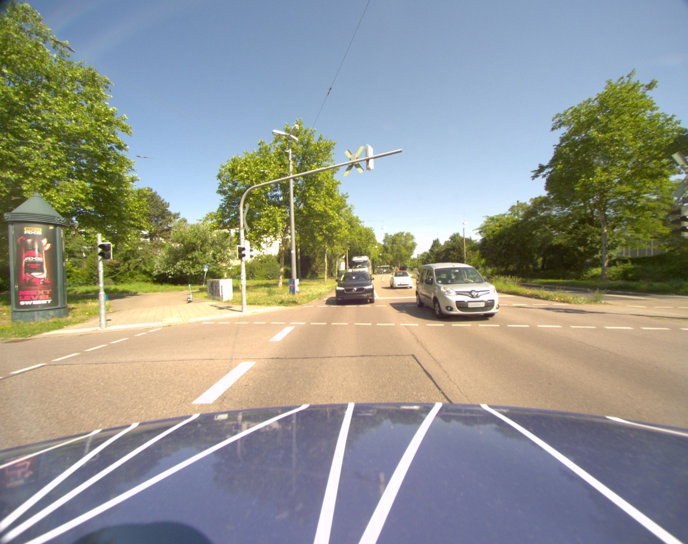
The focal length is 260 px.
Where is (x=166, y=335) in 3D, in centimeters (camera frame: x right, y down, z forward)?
(-553, 197, 823)

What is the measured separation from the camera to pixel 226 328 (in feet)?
28.8

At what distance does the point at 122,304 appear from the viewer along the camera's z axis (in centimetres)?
1859

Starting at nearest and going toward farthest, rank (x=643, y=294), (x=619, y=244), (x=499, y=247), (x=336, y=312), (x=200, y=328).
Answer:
(x=200, y=328), (x=336, y=312), (x=643, y=294), (x=619, y=244), (x=499, y=247)

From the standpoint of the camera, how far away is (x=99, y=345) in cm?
735

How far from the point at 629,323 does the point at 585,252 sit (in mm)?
21713

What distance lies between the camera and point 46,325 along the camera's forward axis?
1038 centimetres

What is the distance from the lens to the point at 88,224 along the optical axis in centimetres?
1705

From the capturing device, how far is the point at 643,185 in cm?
1978

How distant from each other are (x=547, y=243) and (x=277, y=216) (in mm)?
31384

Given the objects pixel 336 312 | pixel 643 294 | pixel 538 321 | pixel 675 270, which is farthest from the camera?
pixel 675 270

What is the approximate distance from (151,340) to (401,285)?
1752 centimetres

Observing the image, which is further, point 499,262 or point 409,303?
point 499,262

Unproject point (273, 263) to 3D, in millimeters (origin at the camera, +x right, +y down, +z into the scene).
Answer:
(-13841, -1585, 51175)

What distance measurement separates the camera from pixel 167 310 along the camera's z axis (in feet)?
48.0

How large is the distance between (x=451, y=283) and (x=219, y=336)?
8.24m

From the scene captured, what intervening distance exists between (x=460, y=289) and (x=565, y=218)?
23821 millimetres

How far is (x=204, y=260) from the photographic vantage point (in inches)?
1308

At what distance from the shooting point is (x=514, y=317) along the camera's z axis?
8.34 metres

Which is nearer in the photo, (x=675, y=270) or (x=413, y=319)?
(x=413, y=319)

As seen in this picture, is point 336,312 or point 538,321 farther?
point 336,312

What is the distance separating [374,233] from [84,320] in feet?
143

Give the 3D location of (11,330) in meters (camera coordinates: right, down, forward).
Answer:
(-11.52, 2.03, 9.32)
